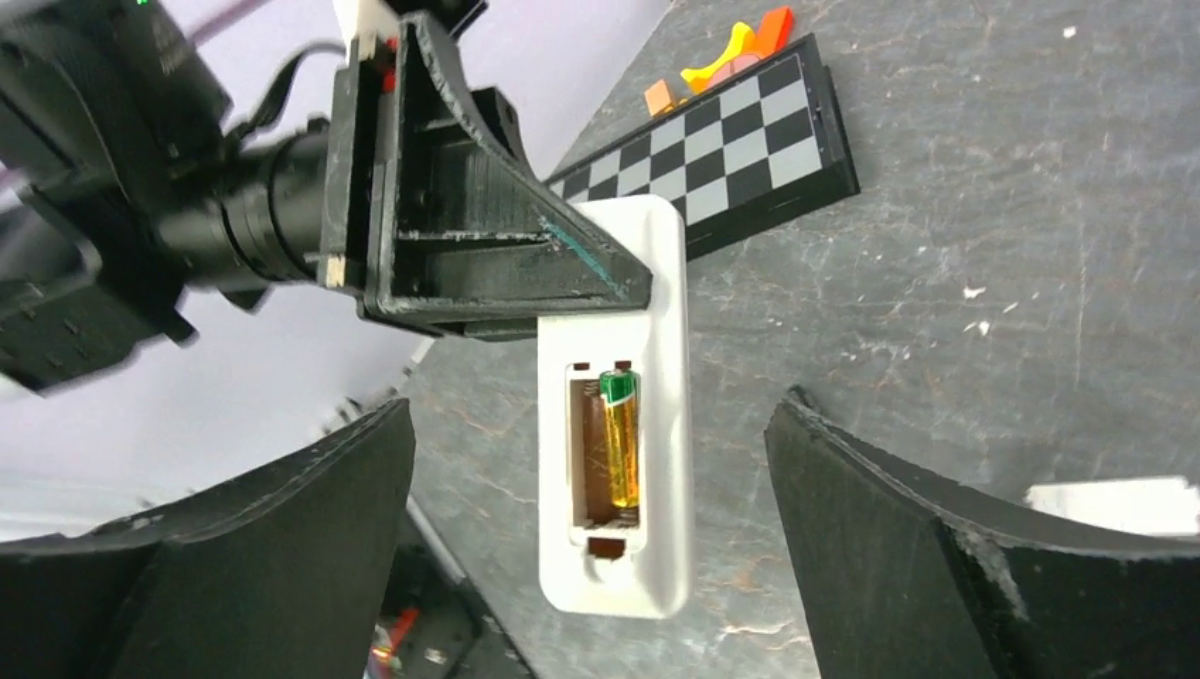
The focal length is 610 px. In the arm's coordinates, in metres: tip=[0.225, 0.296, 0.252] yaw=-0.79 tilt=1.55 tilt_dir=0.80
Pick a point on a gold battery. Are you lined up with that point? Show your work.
Gold battery: at (619, 381)
Spot straight below the gripper: (688, 482)
Gap right in the picture: about -0.007 m
Gap up in the picture: about 0.025 m
Picture right, in the arm's axes = (cos(yaw), sin(yaw)) = (cos(-0.79), sin(-0.79)) = (0.704, -0.710)
Picture up, in the arm's axes = (-sin(yaw), cos(yaw)) = (0.710, 0.704)
Move = gap right * picture right + gap up * picture up = -0.007 * (0.704, -0.710) + 0.025 * (0.710, 0.704) = (0.013, 0.023) m
Goal = tip + move = (0.225, 0.296) + (0.013, 0.023) = (0.238, 0.319) m
Distance to move = sqrt(0.013^2 + 0.023^2) = 0.026 m
Lined up (within 0.02 m)? 0.026 >= 0.02, so no
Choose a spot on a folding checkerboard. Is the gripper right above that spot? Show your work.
Folding checkerboard: at (743, 156)
Spot straight below the gripper: (688, 482)
Gap right in the picture: about 0.001 m
Gap up in the picture: about 0.331 m
Picture right, in the arm's axes = (cos(yaw), sin(yaw)) = (cos(-0.79), sin(-0.79)) = (0.704, -0.710)
Picture up, in the arm's axes = (-sin(yaw), cos(yaw)) = (0.710, 0.704)
Move = gap right * picture right + gap up * picture up = 0.001 * (0.704, -0.710) + 0.331 * (0.710, 0.704) = (0.236, 0.232) m
Goal = tip + move = (0.225, 0.296) + (0.236, 0.232) = (0.461, 0.528) m
Distance to move = sqrt(0.236^2 + 0.232^2) = 0.331 m
Lined up (within 0.02 m)? 0.331 >= 0.02, so no
